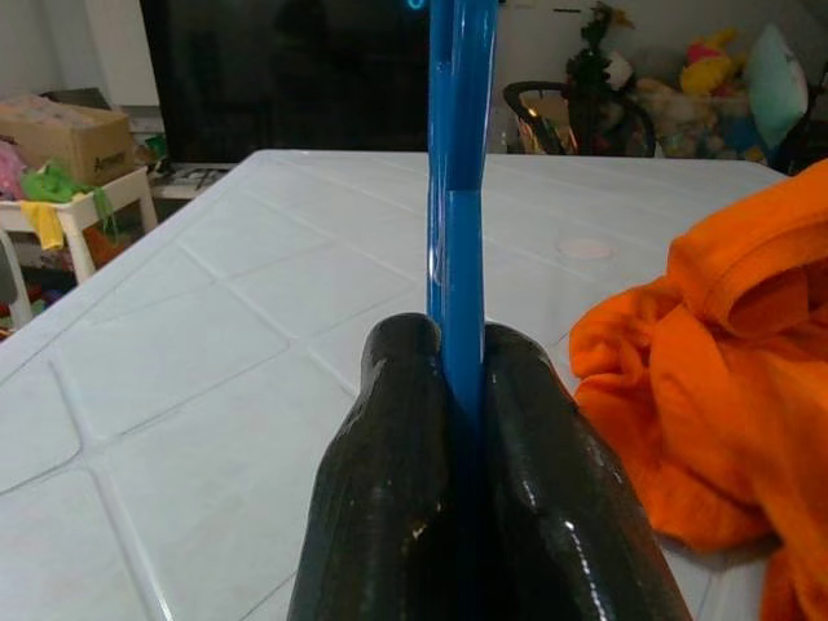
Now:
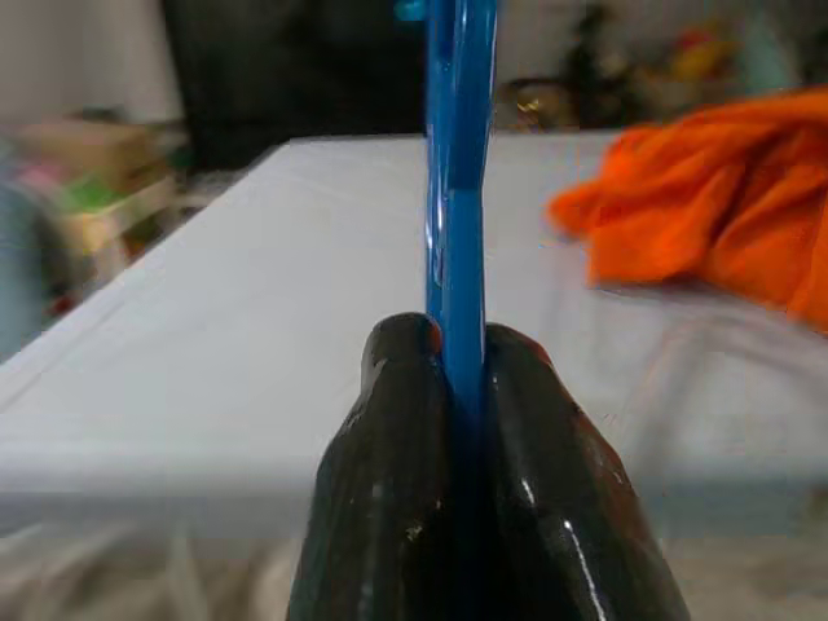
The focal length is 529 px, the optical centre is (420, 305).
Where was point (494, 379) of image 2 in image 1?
on the gripper
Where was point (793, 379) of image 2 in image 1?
out of view
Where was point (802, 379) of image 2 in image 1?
out of view
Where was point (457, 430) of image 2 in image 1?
on the gripper
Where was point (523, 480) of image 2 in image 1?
on the gripper
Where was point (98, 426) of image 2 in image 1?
out of view
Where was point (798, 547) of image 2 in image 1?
out of view
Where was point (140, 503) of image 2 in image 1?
out of view
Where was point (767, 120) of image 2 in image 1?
out of view
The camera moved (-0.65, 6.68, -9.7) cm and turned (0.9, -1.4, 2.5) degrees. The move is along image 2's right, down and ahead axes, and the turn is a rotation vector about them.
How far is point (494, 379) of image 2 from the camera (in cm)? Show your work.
Match in image 1: it moves with the camera, so can't triangulate
Depth ≈ 7.3 cm
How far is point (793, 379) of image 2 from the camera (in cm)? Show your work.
Match in image 1: out of view, so can't triangulate
Depth ≈ 25.8 cm
